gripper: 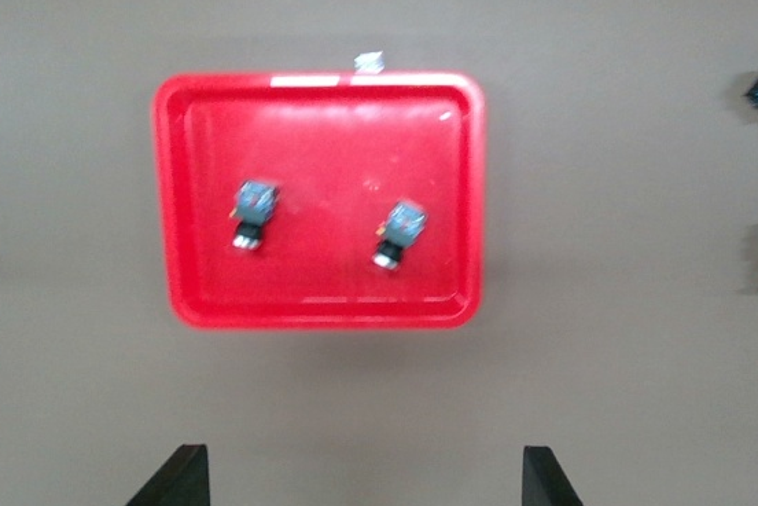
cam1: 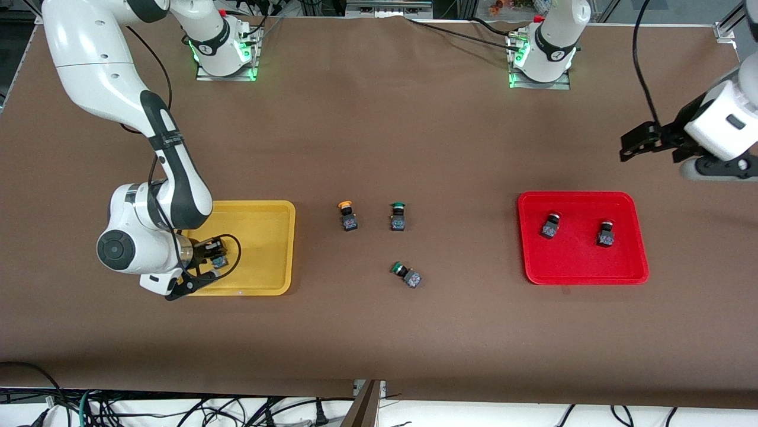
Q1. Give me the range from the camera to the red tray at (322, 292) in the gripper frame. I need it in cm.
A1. It's about 59.1 centimetres away.

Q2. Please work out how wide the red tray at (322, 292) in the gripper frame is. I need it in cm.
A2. 33.3 centimetres

